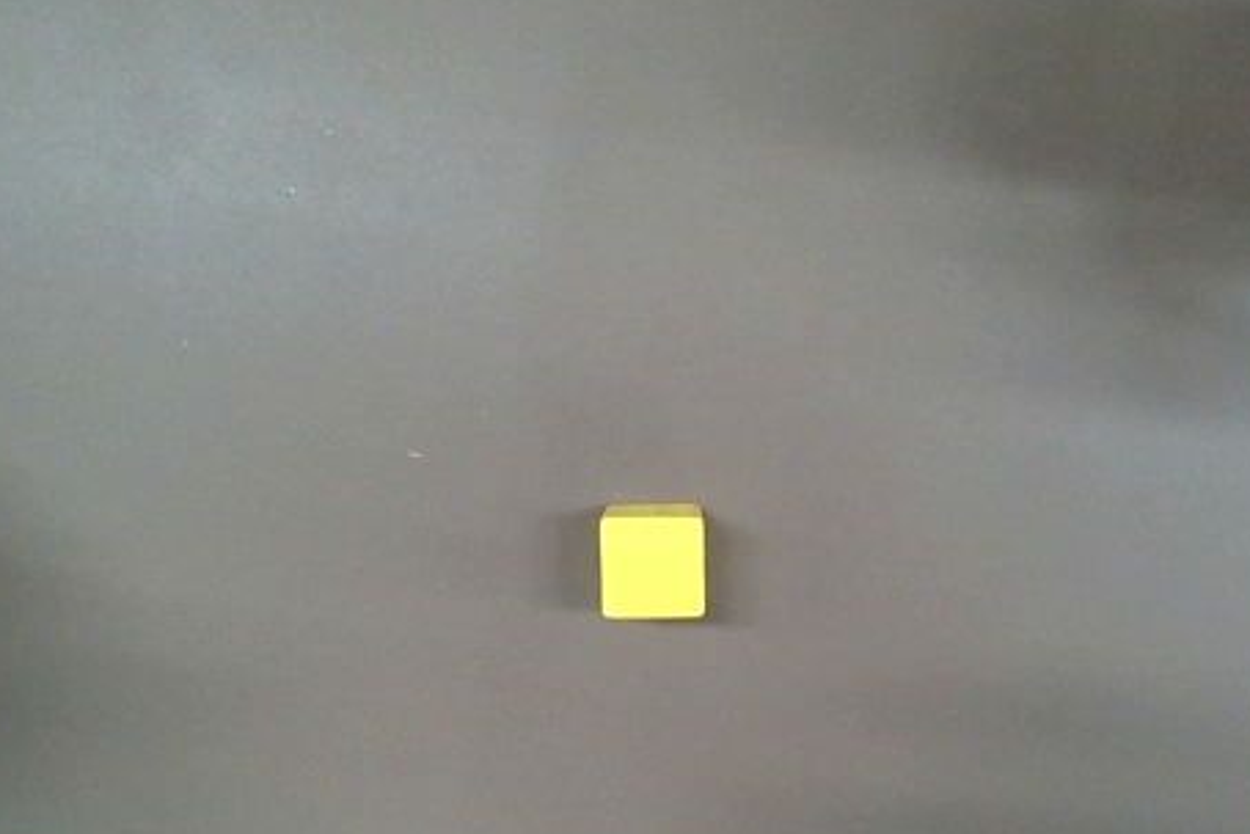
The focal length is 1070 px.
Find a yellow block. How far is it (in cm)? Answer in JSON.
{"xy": [648, 543], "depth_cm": 51.2}
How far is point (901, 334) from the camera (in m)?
0.538
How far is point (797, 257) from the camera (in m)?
0.533
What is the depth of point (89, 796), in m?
0.598
